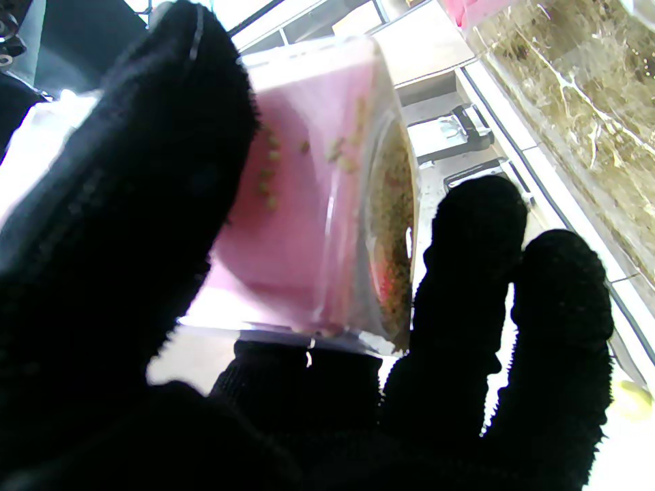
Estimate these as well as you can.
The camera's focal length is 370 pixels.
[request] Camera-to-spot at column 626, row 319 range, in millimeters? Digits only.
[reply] 462
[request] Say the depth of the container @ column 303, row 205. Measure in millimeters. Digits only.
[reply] 79
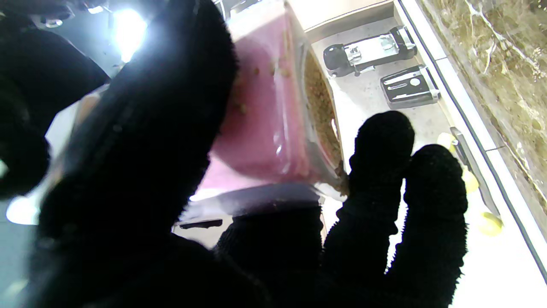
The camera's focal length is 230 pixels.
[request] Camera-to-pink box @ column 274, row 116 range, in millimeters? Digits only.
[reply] 73
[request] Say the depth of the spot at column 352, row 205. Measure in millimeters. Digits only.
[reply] 101
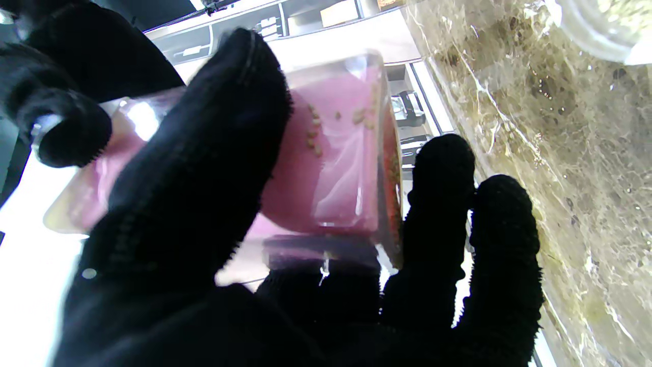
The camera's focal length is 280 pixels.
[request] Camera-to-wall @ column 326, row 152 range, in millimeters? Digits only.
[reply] 80
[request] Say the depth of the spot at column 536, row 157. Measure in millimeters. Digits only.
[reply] 295
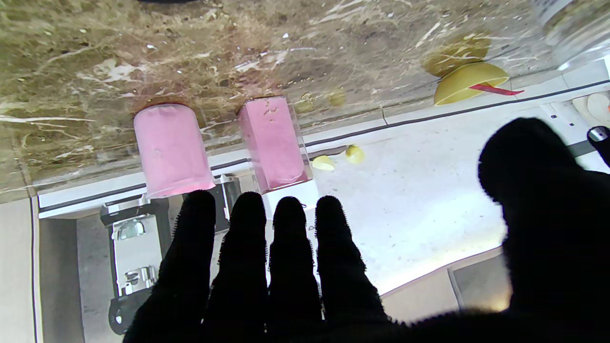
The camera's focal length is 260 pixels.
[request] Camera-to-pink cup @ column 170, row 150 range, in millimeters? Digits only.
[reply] 235
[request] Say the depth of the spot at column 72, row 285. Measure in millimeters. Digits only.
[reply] 441
